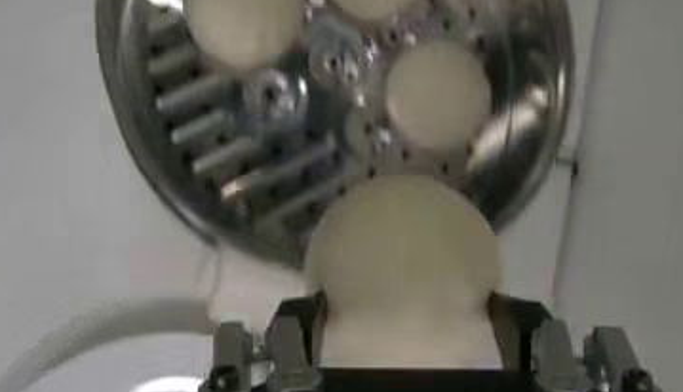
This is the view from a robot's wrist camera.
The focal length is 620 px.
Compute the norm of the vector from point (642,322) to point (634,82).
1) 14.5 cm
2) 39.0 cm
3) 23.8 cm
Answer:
3
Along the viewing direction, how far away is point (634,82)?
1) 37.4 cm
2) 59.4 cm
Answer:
2
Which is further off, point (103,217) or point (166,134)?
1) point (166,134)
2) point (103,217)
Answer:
2
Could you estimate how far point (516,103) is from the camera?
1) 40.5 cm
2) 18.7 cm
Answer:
1
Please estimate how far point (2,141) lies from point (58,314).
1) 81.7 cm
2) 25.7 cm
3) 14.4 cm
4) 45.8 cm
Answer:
3
